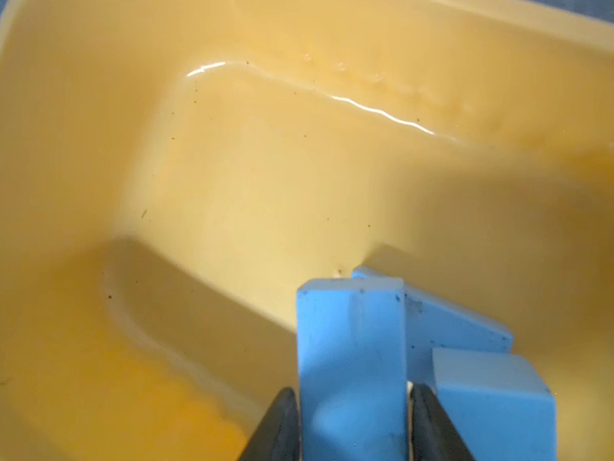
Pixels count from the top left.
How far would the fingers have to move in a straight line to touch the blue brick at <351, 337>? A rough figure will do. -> roughly 2 centimeters
